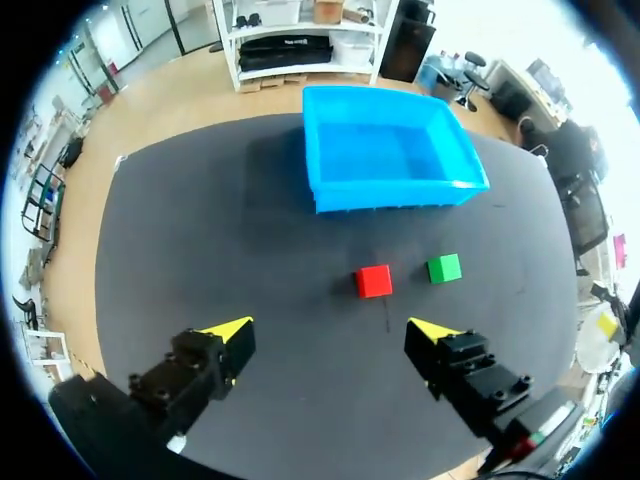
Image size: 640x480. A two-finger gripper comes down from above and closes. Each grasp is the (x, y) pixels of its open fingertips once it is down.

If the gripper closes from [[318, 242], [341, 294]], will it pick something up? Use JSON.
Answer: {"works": false, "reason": "misses"}

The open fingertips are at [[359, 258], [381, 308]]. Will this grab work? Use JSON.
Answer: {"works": true}

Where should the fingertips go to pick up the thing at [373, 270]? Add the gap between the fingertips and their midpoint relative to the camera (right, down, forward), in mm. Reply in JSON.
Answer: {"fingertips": [[348, 285], [392, 279]], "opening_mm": 52, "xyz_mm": [47, 43, 229]}

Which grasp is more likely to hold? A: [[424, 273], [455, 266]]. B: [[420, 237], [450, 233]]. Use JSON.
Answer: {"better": "A", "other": "misses"}

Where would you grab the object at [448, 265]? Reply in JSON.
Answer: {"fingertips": [[423, 249], [445, 295]]}

